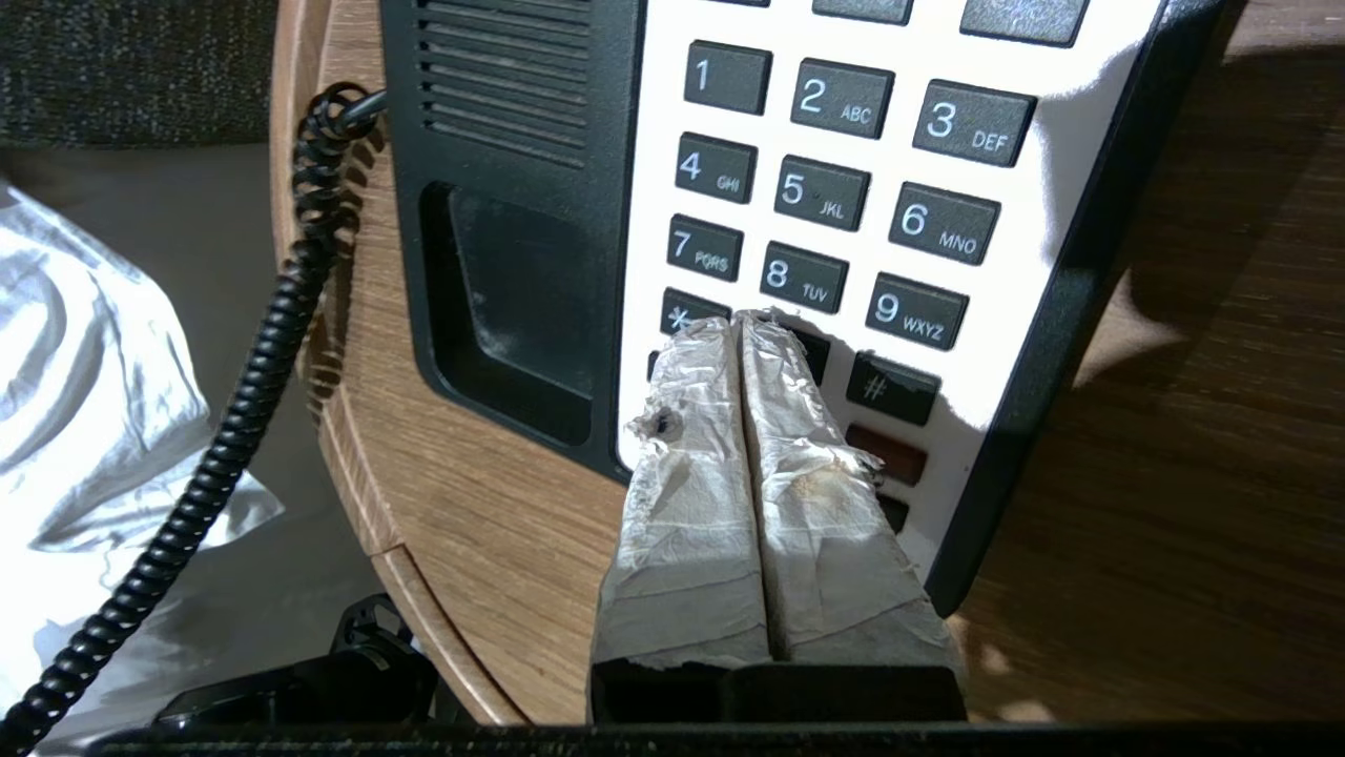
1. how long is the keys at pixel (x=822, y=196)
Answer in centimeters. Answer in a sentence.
At full length, the keys at pixel (x=822, y=196) measures close to 1.4 cm.
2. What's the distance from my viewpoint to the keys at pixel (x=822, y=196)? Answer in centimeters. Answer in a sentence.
Measured from the camera, the keys at pixel (x=822, y=196) is 10.8 cm away.
